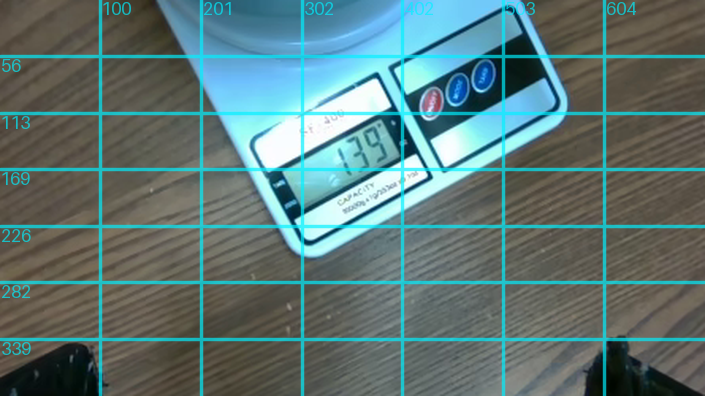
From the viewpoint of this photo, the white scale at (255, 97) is 23.3 centimetres away.
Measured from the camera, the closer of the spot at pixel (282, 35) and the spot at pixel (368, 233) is the spot at pixel (282, 35).
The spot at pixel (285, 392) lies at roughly 24.5 centimetres from the camera.
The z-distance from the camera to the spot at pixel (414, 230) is 25.4 centimetres.
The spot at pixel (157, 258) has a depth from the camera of 24.6 centimetres.
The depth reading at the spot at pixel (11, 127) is 24.7 centimetres.
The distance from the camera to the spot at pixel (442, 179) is 24.2 centimetres.
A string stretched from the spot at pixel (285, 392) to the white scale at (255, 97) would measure 13.9 centimetres.
